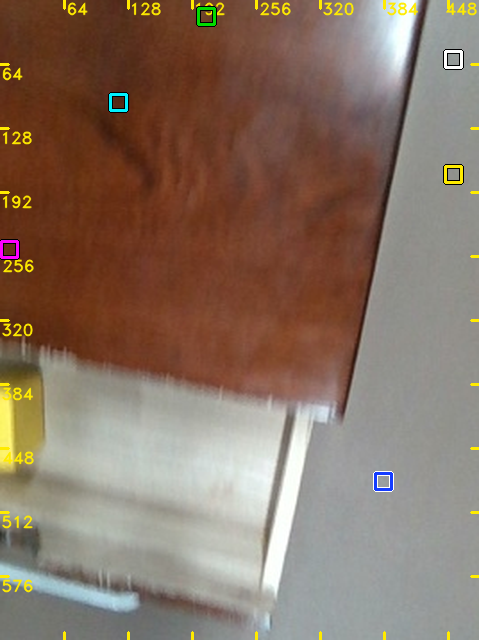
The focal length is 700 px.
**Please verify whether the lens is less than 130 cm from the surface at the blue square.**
Yes

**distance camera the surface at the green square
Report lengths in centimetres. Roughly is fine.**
Approximately 34 cm

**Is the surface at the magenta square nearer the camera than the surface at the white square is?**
Yes

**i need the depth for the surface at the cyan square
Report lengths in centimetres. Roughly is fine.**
Approximately 35 cm

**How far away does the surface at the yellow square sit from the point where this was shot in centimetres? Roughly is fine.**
Approximately 54 cm

